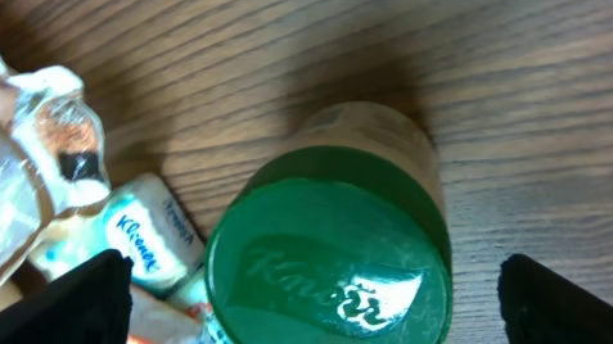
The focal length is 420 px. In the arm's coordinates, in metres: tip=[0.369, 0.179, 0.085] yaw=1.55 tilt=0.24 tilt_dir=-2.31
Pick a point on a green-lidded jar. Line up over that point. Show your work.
Green-lidded jar: at (330, 249)
Going straight down, the gripper lands at: (328, 262)
Gap right in the picture ≈ 0.001 m
Gap up in the picture ≈ 0.003 m
Picture right, in the arm's axes = (cos(yaw), sin(yaw)) = (cos(1.55), sin(1.55)) = (0.021, 1.000)
Picture up, in the arm's axes = (-sin(yaw), cos(yaw)) = (-1.000, 0.021)
Move = gap right · picture right + gap up · picture up = 0.001 · (0.021, 1.000) + 0.003 · (-1.000, 0.021) = (-0.003, 0.001) m
New position = tip + move = (0.369, 0.179) + (-0.003, 0.001) = (0.366, 0.180) m
Length of the move = √((-0.003)² + 0.001²) = 0.003 m
Lined up already (within 0.02 m)? 0.003 < 0.02, so yes
